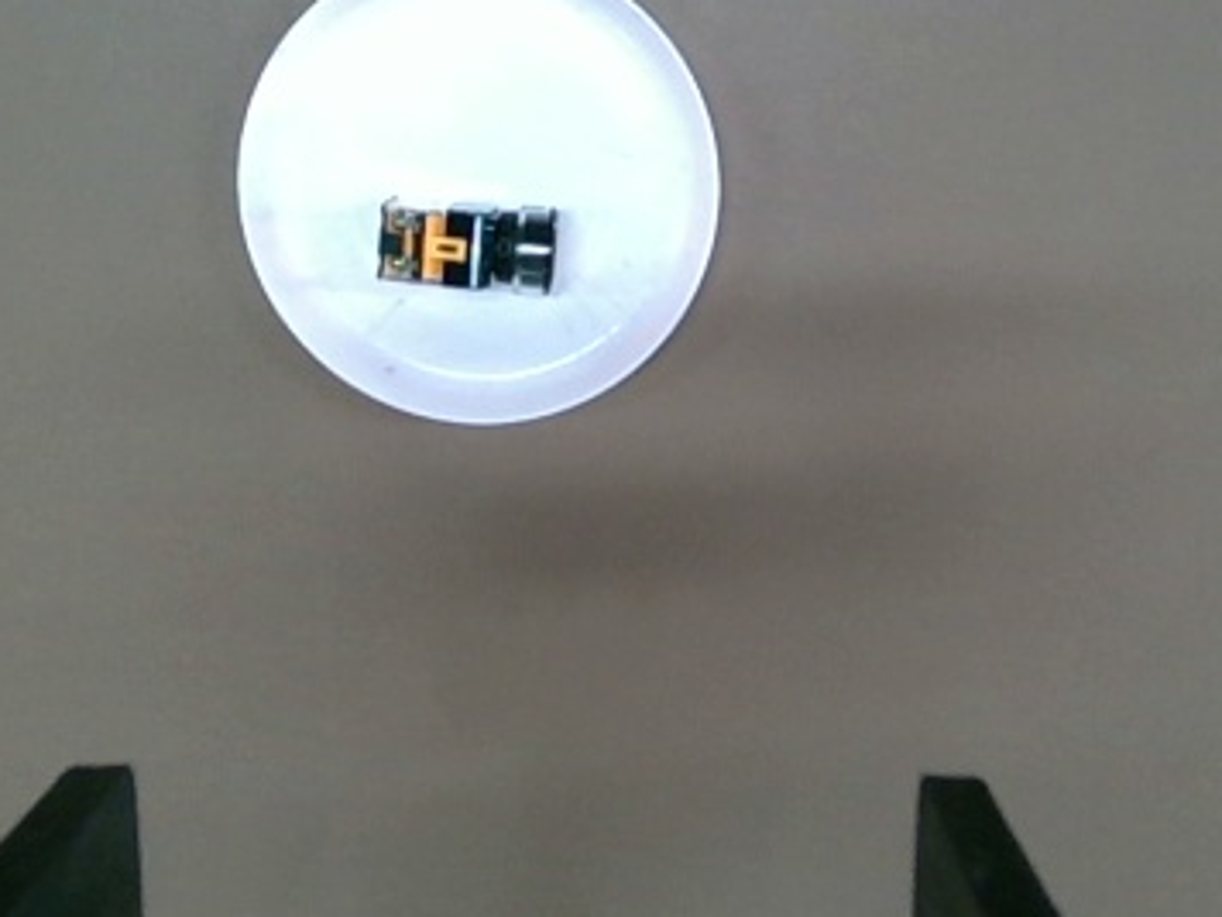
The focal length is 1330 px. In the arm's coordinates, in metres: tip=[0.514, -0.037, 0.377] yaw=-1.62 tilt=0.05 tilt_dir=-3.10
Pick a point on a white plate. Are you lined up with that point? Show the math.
White plate: pixel (602, 115)
Where the gripper would land: (586, 315)
Offset right in the picture ≈ 0.008 m
Offset up in the picture ≈ 0.079 m
Picture right, in the arm's axes = (cos(yaw), sin(yaw)) = (cos(-1.62), sin(-1.62)) = (-0.049, -0.999)
Picture up, in the arm's axes = (-sin(yaw), cos(yaw)) = (0.999, -0.049)
Move = offset right · picture right + offset up · picture up = 0.008 · (-0.049, -0.999) + 0.079 · (0.999, -0.049) = (0.079, -0.012) m
Goal = tip + move = (0.514, -0.037) + (0.079, -0.012) = (0.593, -0.049) m
Distance to move = √(0.079² + (-0.012)²) = 0.080 m
Lined up (within 0.02 m)? 0.080 ≥ 0.02, so no
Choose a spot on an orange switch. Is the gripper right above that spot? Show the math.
Orange switch: pixel (471, 238)
Where the gripper would land: (586, 315)
Offset right in the picture ≈ -0.043 m
Offset up in the picture ≈ 0.033 m
Picture right, in the arm's axes = (cos(yaw), sin(yaw)) = (cos(-1.62), sin(-1.62)) = (-0.049, -0.999)
Picture up, in the arm's axes = (-sin(yaw), cos(yaw)) = (0.999, -0.049)
Move = offset right · picture right + offset up · picture up = -0.043 · (-0.049, -0.999) + 0.033 · (0.999, -0.049) = (0.035, 0.041) m
Goal = tip + move = (0.514, -0.037) + (0.035, 0.041) = (0.549, 0.004) m
Distance to move = √(0.035² + 0.041²) = 0.054 m
Lined up (within 0.02 m)? 0.054 ≥ 0.02, so no
